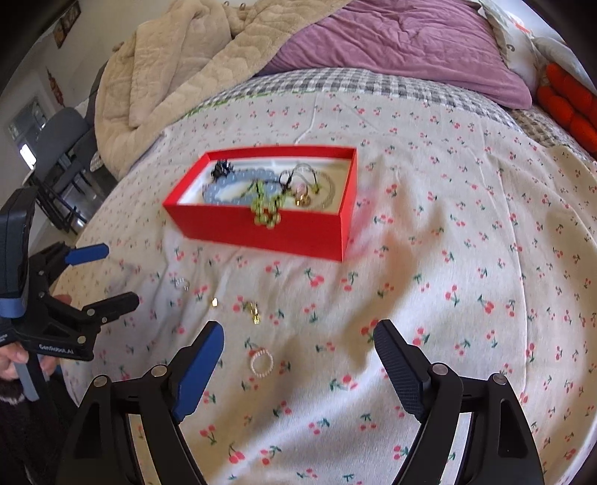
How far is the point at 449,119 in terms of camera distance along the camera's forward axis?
25.2 cm

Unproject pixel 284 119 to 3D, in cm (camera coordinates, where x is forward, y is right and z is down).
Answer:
(34.2, -2.7, -24.8)

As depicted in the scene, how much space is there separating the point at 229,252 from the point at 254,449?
17.2 cm

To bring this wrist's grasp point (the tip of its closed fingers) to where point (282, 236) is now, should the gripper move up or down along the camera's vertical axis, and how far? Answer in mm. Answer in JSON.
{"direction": "up", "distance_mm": 57}

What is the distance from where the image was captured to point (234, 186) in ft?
0.714

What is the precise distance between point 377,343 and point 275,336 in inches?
3.37

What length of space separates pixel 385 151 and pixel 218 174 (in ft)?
0.655

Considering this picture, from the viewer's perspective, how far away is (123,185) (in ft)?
1.324

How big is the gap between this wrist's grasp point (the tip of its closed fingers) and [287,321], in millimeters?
46

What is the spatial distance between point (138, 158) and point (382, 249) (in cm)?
67.7

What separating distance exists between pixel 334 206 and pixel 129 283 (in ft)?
0.806

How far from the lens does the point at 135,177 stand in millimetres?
399

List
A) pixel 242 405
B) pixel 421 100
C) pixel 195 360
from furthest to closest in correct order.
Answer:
1. pixel 421 100
2. pixel 242 405
3. pixel 195 360

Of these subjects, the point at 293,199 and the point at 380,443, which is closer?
the point at 380,443

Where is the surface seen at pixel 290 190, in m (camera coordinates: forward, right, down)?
(0.201, -0.008, -0.065)

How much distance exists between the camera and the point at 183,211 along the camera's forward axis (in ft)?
0.647

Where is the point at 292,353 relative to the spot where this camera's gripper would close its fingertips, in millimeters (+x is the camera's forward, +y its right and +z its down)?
(29, -6, 29)

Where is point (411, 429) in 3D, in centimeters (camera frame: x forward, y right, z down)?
(10.6, 7.2, 10.7)

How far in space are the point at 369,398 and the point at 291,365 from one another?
0.060 m

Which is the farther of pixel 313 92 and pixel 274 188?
pixel 313 92

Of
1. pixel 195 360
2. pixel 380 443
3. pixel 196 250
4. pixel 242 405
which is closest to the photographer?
pixel 195 360

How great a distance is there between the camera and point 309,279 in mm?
186

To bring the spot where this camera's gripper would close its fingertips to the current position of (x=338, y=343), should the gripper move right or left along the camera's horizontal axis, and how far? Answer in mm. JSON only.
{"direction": "right", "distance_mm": 26}

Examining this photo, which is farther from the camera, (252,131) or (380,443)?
(252,131)

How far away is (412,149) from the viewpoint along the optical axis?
0.237 meters

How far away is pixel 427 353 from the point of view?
13.5 cm

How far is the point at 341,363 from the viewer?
140 mm
